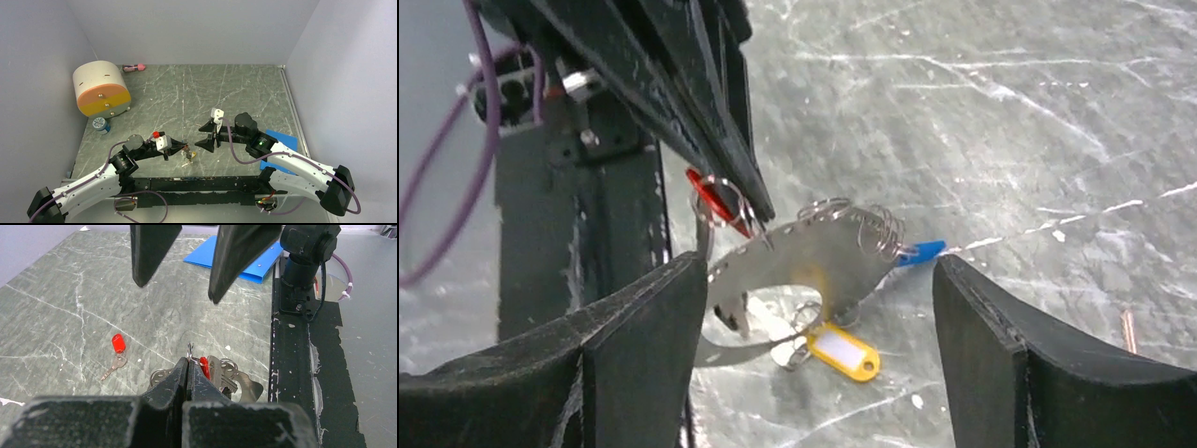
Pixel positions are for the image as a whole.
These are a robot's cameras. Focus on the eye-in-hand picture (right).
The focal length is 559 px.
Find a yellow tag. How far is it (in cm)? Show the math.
Location: (841, 350)
Endpoints: (813, 333), (877, 373)
Size in pixels = sqrt((877 - 813)**2 + (373 - 333)**2) = 75 px
Real size ~ 4.5 cm
Depth = focal length * real size / size in pixels = 559 * 4.5 / 75 = 33.5 cm
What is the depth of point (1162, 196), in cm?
37.3
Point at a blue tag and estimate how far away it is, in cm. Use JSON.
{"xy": [921, 253], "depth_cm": 36.2}
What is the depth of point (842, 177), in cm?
40.0
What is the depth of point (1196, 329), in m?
0.332
